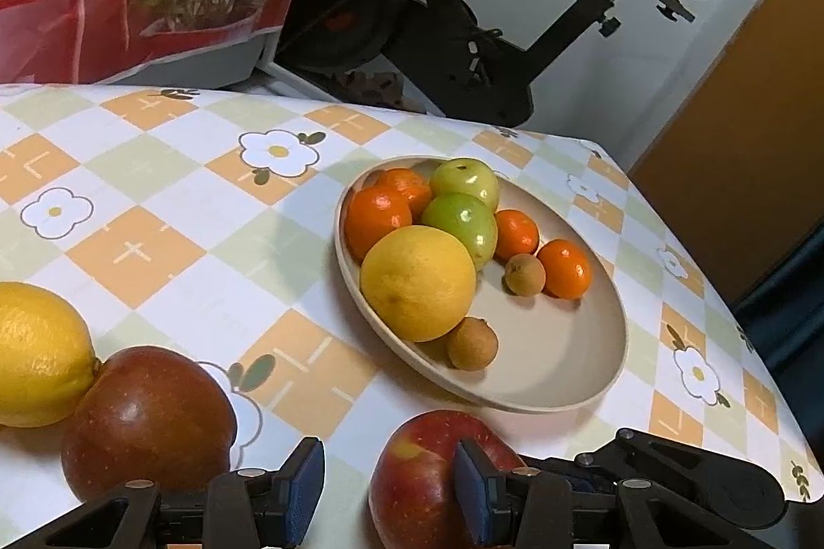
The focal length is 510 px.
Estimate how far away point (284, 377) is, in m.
0.235
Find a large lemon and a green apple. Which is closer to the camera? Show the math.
Large lemon: at (417, 277), depth: about 22.9 cm
Green apple: at (458, 215), depth: about 27.8 cm
Depths: 22.9 < 27.8
Closer: large lemon
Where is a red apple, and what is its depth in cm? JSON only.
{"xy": [421, 526], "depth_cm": 15.1}
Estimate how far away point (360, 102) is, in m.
1.328
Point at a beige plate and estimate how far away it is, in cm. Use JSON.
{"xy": [560, 351], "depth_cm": 30.7}
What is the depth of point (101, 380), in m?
0.143
